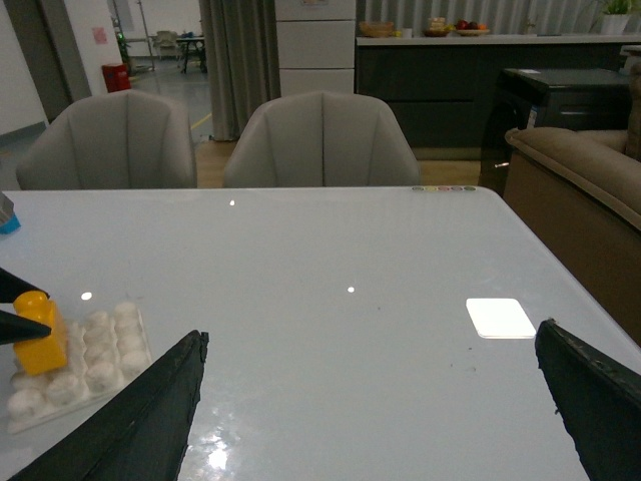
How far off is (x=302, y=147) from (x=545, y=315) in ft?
2.241

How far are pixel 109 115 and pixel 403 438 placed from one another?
1.053m

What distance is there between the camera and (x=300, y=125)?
1.002 meters

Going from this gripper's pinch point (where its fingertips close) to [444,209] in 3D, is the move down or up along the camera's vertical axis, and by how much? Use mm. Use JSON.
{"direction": "up", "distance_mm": 93}

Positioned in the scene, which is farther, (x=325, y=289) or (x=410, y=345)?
(x=325, y=289)

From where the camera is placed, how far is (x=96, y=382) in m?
0.388

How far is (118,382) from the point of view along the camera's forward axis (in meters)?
0.397

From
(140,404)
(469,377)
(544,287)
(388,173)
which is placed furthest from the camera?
(388,173)

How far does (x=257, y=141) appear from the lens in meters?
0.980

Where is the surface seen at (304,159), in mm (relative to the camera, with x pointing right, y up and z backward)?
(-41, 216, -1009)

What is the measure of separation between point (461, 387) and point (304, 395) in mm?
163

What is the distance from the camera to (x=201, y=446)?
0.359m

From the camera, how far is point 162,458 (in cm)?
7.9

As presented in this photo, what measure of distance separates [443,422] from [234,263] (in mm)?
384

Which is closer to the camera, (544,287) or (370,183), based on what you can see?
(544,287)

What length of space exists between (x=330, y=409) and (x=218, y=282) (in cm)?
27.3

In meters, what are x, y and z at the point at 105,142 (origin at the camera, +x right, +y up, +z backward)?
(-0.563, 0.268, -1.035)

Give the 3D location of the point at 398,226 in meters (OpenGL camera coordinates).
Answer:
(0.140, 0.034, -0.728)

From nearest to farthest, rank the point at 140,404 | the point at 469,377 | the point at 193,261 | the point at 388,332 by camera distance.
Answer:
the point at 140,404, the point at 469,377, the point at 388,332, the point at 193,261

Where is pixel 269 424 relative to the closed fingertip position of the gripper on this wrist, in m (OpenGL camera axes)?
(-0.057, -0.148, -0.279)

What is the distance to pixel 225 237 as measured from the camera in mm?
704

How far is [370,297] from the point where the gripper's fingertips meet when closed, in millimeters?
457

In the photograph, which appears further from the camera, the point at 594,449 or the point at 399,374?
the point at 399,374

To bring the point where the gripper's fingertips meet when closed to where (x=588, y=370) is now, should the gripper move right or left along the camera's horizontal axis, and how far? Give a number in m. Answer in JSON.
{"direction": "right", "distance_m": 0.047}

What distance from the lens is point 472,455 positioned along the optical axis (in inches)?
13.84

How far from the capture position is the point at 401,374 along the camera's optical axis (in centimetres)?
43.2

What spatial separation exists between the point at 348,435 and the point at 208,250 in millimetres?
406
